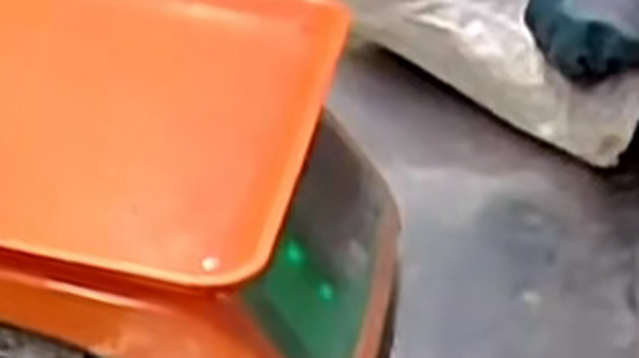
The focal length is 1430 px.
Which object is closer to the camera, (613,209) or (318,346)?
(318,346)

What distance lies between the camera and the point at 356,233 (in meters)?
0.746

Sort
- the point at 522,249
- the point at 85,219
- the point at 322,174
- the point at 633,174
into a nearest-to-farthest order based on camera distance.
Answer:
the point at 85,219 → the point at 322,174 → the point at 522,249 → the point at 633,174

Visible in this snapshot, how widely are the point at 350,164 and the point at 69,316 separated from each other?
0.218 meters

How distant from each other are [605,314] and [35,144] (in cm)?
33.7

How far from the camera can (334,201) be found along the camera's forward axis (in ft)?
2.449

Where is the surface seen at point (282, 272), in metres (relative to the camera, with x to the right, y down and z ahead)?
(-0.018, 0.044, 0.671)

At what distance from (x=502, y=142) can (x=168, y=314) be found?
381 millimetres

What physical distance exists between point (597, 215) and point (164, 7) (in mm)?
304

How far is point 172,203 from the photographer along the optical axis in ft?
2.023

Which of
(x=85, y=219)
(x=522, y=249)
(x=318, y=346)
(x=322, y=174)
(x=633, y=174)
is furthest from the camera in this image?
(x=633, y=174)

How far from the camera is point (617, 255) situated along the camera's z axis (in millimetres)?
854

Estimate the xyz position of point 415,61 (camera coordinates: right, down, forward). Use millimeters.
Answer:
(65, -80, 981)

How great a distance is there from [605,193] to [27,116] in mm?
410

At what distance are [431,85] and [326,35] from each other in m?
0.194

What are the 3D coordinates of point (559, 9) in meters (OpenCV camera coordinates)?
(0.143, -0.102, 0.869)

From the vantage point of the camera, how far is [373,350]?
27.95 inches

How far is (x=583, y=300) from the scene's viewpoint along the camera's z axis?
0.799 m

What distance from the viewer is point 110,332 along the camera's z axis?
618mm

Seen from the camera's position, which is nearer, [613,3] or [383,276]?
[383,276]

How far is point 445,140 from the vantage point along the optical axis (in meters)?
0.935

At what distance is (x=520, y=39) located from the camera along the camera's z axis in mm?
915

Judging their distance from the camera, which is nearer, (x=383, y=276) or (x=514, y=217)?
(x=383, y=276)
